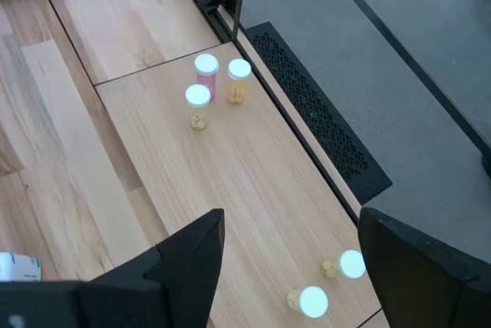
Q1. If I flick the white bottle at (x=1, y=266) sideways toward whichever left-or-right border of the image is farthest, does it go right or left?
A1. right

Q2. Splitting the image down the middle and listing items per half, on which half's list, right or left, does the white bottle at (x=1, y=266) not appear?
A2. right

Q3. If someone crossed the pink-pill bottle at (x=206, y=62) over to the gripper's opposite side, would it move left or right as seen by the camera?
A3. right

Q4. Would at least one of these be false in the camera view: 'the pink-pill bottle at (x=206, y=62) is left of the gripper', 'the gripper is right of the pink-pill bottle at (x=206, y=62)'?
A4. no

